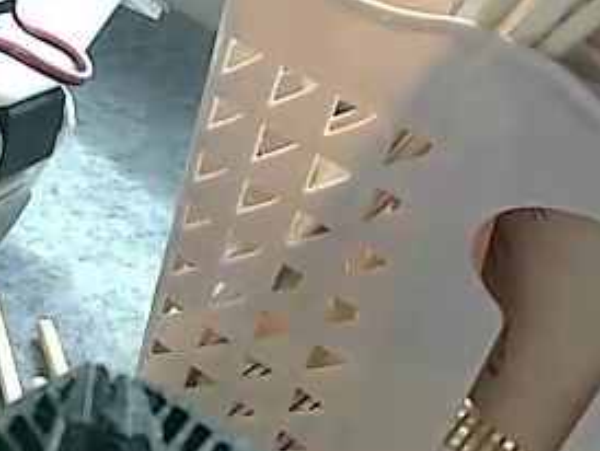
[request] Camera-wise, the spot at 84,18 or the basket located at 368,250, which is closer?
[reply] The basket located at 368,250
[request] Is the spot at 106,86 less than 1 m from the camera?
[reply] Yep
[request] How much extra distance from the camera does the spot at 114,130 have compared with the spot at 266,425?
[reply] About 0.188 m
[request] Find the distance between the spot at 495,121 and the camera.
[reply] About 0.205 m
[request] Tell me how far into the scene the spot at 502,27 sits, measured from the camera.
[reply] About 0.200 m
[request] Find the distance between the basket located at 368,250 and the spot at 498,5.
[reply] About 0.066 m
